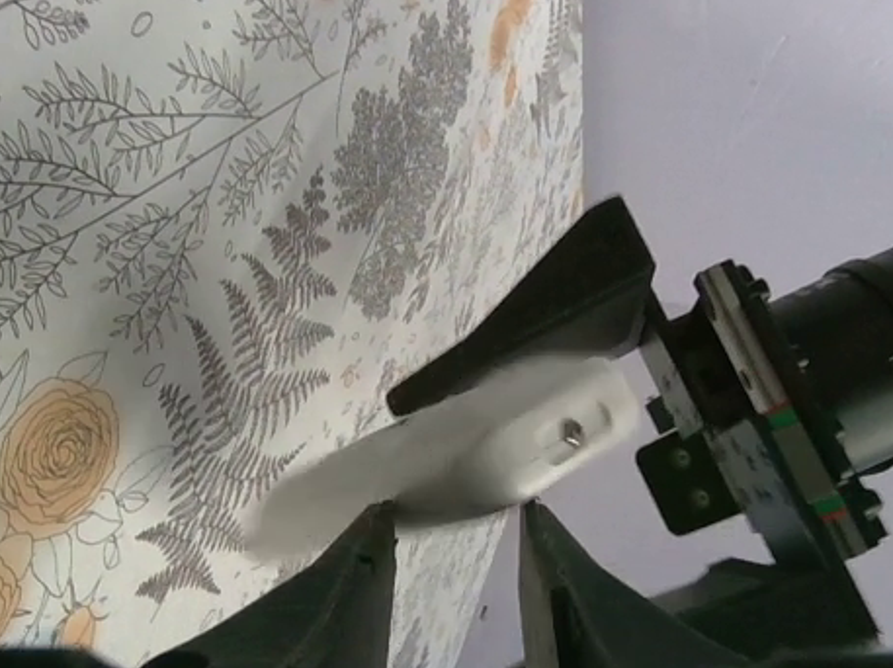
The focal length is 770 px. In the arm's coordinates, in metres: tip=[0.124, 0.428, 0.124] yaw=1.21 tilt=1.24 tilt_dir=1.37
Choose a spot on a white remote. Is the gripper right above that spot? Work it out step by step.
White remote: at (477, 454)
Spot straight below the gripper: (447, 515)
Error right in the image ≈ 0.007 m
Error up in the image ≈ 0.011 m
Image right, in the arm's axes = (cos(yaw), sin(yaw)) = (cos(1.21), sin(1.21)) = (0.353, 0.936)
Image up, in the arm's axes = (-sin(yaw), cos(yaw)) = (-0.936, 0.353)
Move = error right * image right + error up * image up = 0.007 * (0.353, 0.936) + 0.011 * (-0.936, 0.353) = (-0.008, 0.010) m
New position = tip + move = (0.124, 0.428) + (-0.008, 0.010) = (0.116, 0.438) m
Distance to move = sqrt((-0.008)^2 + 0.010^2) = 0.013 m
Lined up (within 0.02 m)? 0.013 < 0.02, so yes
